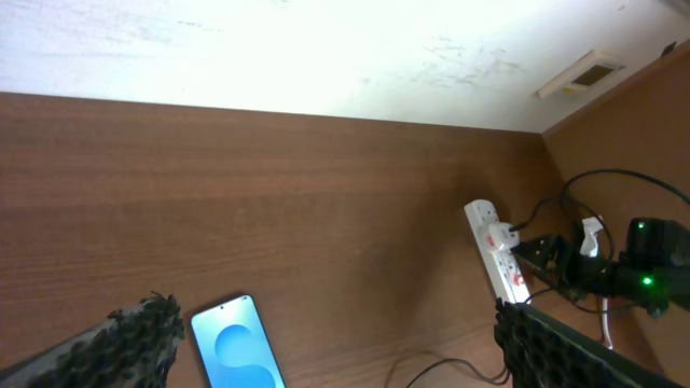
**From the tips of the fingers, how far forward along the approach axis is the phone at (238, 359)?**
201 mm

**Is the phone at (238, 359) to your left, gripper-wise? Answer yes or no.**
yes

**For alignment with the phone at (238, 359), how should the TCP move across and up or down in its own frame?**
left: 121 mm, down: 269 mm

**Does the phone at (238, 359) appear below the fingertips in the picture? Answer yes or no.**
yes

